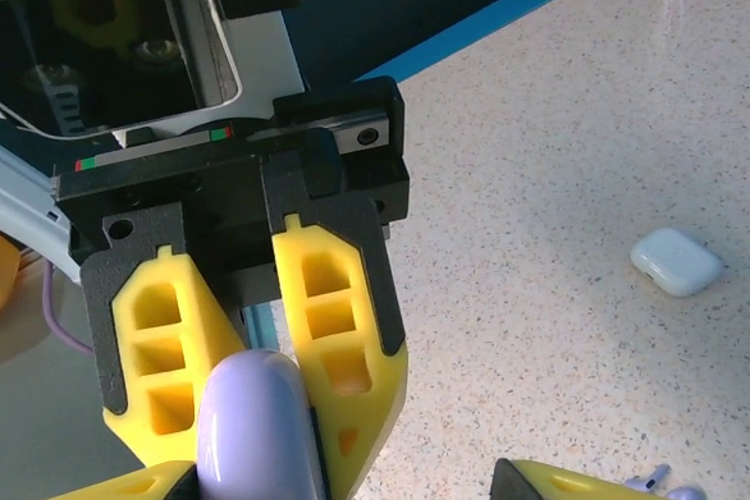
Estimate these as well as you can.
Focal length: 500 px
Operator: When the gripper slides sideways to push the earbud at pixel column 689, row 491, which side of the gripper trails, right or left, from the camera's view?
Robot: left
Operator: If a hook dragged the earbud at pixel column 689, row 491 horizontally until it lined up with the picture's centre, would it move left or right?
Robot: left
